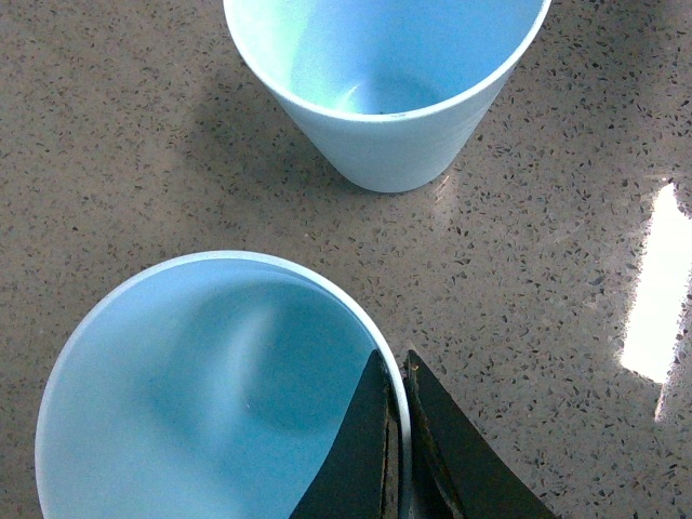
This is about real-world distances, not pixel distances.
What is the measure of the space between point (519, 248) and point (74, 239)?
0.193 meters

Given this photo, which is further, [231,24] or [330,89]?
[330,89]

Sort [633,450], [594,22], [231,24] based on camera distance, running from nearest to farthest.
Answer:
[231,24]
[633,450]
[594,22]

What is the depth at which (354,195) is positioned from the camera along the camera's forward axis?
18.1cm

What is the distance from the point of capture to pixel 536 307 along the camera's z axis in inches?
6.50

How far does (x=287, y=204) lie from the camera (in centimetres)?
18.4

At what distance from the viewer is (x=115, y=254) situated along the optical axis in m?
0.190

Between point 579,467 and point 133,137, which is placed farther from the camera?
point 133,137

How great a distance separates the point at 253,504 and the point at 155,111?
0.170 metres

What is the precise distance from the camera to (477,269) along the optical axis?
170 millimetres

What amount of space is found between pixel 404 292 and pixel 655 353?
0.310 ft

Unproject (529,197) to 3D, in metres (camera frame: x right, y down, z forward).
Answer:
(0.074, -0.027, 0.172)

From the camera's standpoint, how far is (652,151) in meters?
0.170

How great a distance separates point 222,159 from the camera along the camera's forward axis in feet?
0.624

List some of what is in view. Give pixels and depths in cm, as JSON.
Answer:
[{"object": "light blue tapered plastic cup", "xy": [195, 400], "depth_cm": 14.0}]

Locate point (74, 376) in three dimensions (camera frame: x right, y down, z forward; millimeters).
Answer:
(-59, 24, 92)

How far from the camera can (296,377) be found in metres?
0.165

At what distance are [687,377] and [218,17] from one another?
0.247 m
